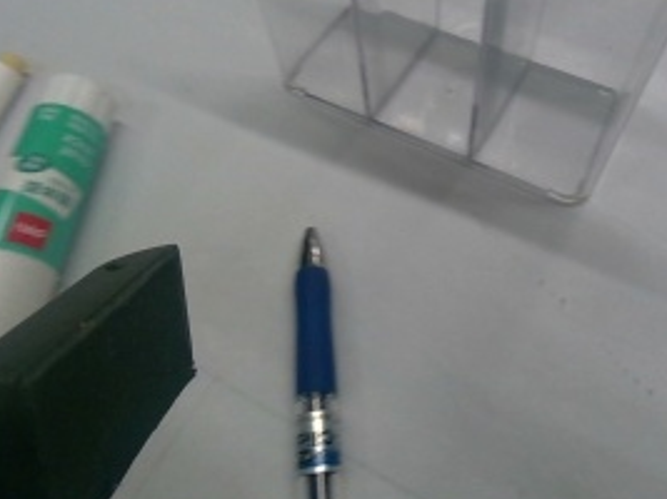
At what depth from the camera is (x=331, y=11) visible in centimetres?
17.1

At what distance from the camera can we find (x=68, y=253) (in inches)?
7.79

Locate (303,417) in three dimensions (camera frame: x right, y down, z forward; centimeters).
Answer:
(-0.8, 4.6, 15.1)

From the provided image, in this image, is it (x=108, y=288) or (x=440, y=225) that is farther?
(x=440, y=225)

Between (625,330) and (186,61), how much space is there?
0.655 ft

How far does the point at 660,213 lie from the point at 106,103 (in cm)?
20.1

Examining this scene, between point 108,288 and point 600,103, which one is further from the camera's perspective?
point 600,103

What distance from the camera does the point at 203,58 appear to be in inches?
9.27

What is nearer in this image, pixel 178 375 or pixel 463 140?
pixel 178 375

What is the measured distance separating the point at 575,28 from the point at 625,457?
0.113 metres

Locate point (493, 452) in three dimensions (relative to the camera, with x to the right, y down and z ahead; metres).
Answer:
(0.044, 0.056, 0.145)

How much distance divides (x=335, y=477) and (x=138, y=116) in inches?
6.23

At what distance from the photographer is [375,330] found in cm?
16.7

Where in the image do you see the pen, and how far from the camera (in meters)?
(313,358), 0.157 meters

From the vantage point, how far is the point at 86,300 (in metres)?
0.077

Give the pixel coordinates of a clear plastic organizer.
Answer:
(473,46)

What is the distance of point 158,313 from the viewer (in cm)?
8.6

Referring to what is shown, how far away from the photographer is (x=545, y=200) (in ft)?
0.586

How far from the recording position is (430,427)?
0.151 meters
